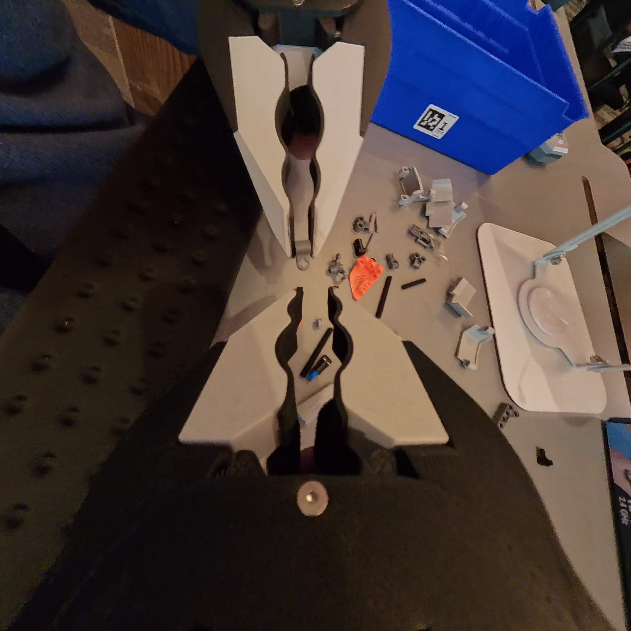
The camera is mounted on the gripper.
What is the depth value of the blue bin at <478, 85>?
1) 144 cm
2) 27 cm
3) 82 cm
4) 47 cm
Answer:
2) 27 cm
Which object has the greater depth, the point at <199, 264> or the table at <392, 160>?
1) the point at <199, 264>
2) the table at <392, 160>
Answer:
2) the table at <392, 160>
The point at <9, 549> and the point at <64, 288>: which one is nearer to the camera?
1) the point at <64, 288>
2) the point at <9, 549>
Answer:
2) the point at <9, 549>
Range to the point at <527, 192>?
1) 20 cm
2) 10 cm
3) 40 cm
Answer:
3) 40 cm
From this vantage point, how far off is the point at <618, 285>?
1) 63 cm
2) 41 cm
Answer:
2) 41 cm
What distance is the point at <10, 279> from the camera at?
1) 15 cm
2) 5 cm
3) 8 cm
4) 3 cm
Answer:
1) 15 cm
